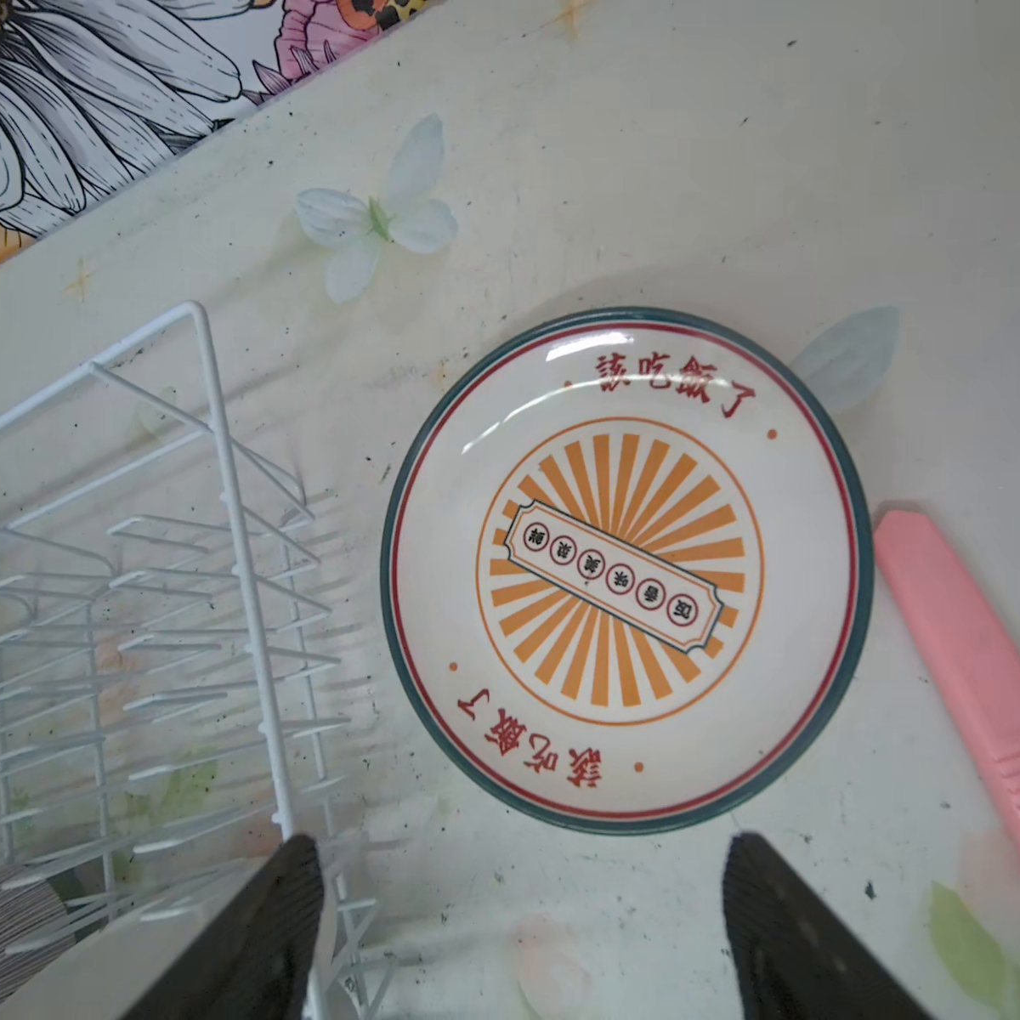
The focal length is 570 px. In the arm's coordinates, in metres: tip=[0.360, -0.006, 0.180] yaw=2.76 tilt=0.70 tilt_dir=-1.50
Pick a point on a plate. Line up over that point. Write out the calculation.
Plate: pixel (626, 550)
Where the gripper would land: (642, 723)
Gap right in the image: about -0.004 m
Gap up in the image: about 0.067 m
Image right, in the arm's axes = (cos(yaw), sin(yaw)) = (cos(2.76), sin(2.76)) = (-0.928, 0.372)
Image up, in the arm's axes = (-sin(yaw), cos(yaw)) = (-0.372, -0.928)
Move = gap right * image right + gap up * image up = -0.004 * (-0.928, 0.372) + 0.067 * (-0.372, -0.928) = (-0.021, -0.064) m
New position = tip + move = (0.360, -0.006) + (-0.021, -0.064) = (0.339, -0.070) m
Distance to move = sqrt((-0.021)^2 + (-0.064)^2) = 0.067 m
Lined up before the move (within 0.02 m)? 0.067 >= 0.02, so no
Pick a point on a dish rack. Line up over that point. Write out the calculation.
Dish rack: pixel (110, 554)
Where the gripper would land: (642, 723)
Gap right in the image: about -0.343 m
Gap up in the image: about 0.083 m
Image right, in the arm's axes = (cos(yaw), sin(yaw)) = (cos(2.76), sin(2.76)) = (-0.928, 0.372)
Image up, in the arm's axes = (-sin(yaw), cos(yaw)) = (-0.372, -0.928)
Move = gap right * image right + gap up * image up = -0.343 * (-0.928, 0.372) + 0.083 * (-0.372, -0.928) = (0.287, -0.205) m
New position = tip + move = (0.360, -0.006) + (0.287, -0.205) = (0.647, -0.211) m
Distance to move = sqrt(0.287^2 + (-0.205)^2) = 0.353 m
Lined up before the move (within 0.02 m)? 0.353 >= 0.02, so no
